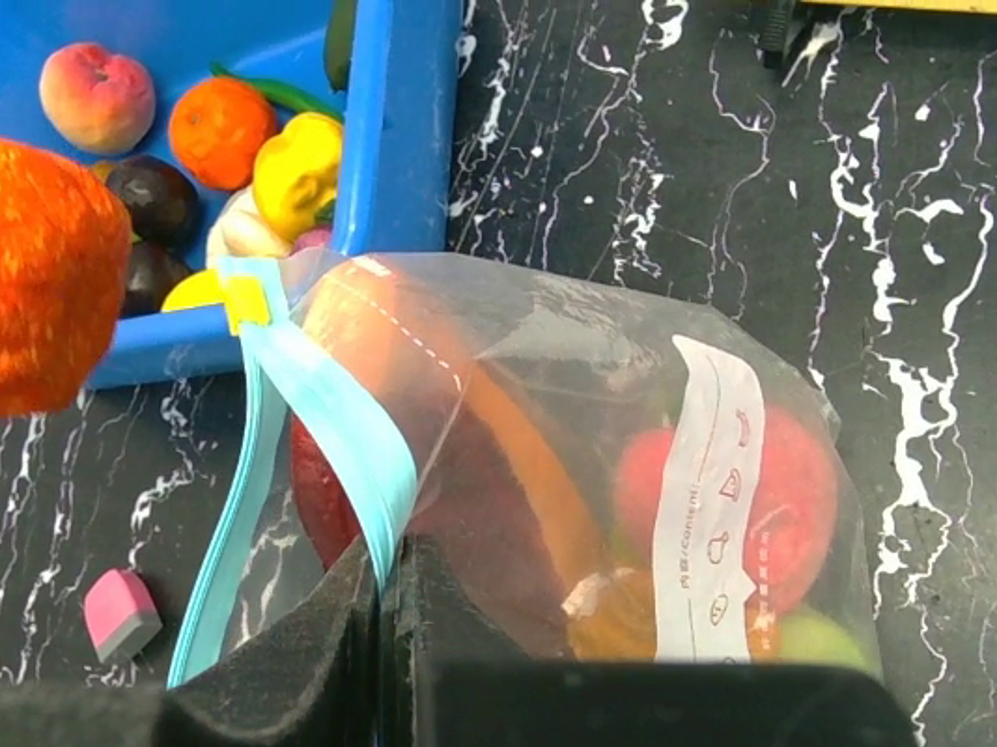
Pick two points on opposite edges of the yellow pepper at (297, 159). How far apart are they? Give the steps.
Real span ≈ 7.7 cm
Edges: (286, 239), (305, 112)
Span in pixels = sqrt((305 - 286)^2 + (239 - 112)^2) = 128 px
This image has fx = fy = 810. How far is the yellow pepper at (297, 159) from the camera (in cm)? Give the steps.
Depth = focal length * real span / span in pixels = 810 * 7.7 / 128 = 48.7 cm
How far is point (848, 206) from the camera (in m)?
0.363
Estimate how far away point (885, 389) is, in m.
0.339
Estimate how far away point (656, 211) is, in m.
0.411
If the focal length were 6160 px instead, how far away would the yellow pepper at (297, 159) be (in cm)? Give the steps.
Depth = focal length * real span / span in pixels = 6160 * 7.7 / 128 = 370.6 cm
